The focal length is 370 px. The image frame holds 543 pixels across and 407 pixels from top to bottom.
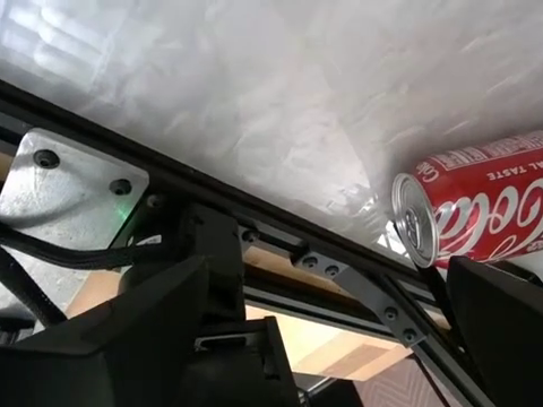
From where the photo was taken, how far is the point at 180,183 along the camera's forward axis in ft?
0.576

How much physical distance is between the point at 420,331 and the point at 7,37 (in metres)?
0.270

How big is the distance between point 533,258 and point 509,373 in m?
0.327

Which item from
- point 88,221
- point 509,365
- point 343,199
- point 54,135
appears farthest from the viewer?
point 343,199

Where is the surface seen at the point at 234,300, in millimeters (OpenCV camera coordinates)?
(-15, 40, 152)

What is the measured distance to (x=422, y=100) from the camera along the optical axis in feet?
0.624

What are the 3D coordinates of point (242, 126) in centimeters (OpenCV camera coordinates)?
(-1.4, -3.9, 18.5)

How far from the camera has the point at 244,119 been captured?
0.599 ft

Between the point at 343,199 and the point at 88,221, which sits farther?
the point at 343,199

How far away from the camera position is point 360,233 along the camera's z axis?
0.852 feet

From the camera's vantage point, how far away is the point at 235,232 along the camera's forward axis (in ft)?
0.558

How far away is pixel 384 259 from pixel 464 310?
19.1cm

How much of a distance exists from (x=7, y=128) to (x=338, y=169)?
6.24 inches

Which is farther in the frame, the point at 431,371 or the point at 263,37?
the point at 431,371

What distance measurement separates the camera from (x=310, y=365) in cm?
40.0

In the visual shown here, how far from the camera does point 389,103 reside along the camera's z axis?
18.9 centimetres

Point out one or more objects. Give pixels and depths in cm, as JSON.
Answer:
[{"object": "red cola can", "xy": [524, 193], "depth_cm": 17.8}]

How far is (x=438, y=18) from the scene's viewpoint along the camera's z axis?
16.1 centimetres
